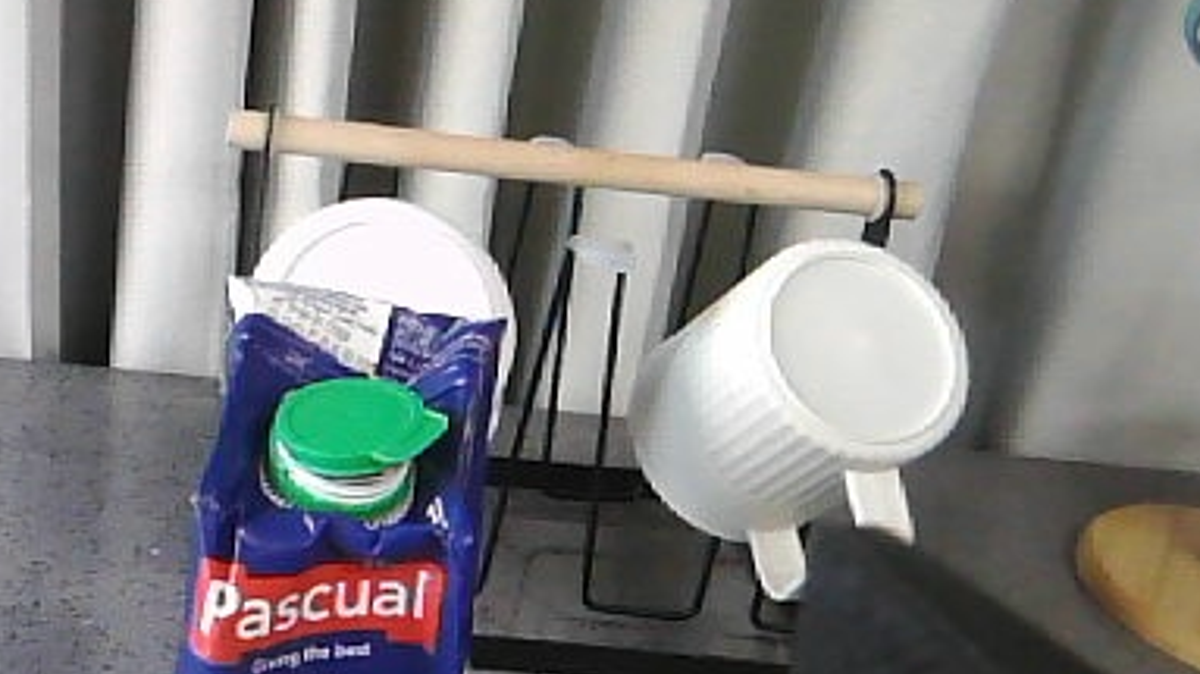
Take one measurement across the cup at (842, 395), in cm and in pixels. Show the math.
Actual span ≈ 11.5 cm
Edge pixels: (684, 517), (950, 313)
Span in the image = √((950 − 684)² + (517 − 313)²) = 335 px
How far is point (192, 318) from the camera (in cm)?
72.1
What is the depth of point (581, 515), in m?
0.646
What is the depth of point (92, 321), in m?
0.743
